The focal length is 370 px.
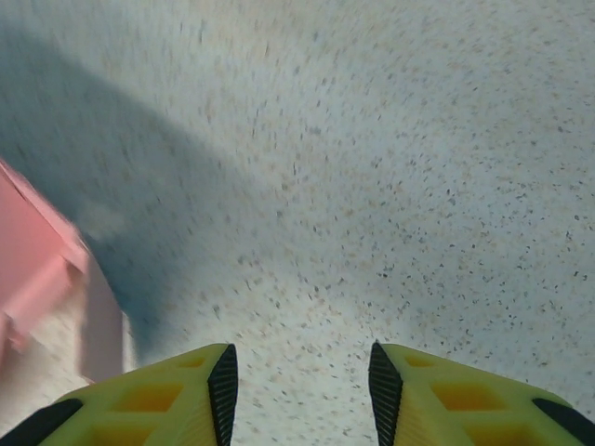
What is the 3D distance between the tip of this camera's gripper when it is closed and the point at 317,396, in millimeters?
126

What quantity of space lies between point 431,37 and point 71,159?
0.859 ft

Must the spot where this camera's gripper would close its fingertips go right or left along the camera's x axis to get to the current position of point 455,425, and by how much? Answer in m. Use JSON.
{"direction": "right", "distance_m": 0.022}

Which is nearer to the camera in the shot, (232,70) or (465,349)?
(465,349)

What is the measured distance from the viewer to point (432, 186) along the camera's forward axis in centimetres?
24.0

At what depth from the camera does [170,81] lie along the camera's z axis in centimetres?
23.7

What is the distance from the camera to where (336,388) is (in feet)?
0.672

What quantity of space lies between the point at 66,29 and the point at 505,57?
0.311 metres

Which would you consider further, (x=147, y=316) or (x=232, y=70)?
(x=232, y=70)

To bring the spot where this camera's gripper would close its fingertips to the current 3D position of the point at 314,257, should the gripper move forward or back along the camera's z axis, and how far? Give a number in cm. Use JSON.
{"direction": "forward", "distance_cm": 12.8}

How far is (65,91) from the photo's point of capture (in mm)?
227

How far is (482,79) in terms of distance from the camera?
26.5 centimetres

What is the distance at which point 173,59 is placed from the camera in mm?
240

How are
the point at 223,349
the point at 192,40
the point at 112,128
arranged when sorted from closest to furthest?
the point at 223,349 < the point at 112,128 < the point at 192,40

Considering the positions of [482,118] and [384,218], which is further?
[482,118]

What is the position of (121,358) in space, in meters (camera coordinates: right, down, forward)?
(-0.095, 0.070, 0.193)

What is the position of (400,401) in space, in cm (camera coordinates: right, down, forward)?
(1.9, 3.3, 6.9)

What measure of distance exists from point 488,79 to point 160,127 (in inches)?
9.24

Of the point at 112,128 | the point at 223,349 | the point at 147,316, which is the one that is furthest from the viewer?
the point at 112,128

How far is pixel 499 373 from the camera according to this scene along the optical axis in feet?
0.713

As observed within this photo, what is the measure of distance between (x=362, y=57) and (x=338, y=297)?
6.67 inches

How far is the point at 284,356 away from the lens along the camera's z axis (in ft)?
0.676

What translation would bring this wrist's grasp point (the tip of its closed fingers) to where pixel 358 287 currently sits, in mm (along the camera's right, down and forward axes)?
(34, 2, 127)

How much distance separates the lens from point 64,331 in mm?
196

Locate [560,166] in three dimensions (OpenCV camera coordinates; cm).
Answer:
(18.5, -4.3, 25.5)

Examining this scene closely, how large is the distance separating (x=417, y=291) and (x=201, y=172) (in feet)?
0.499

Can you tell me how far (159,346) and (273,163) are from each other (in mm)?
127
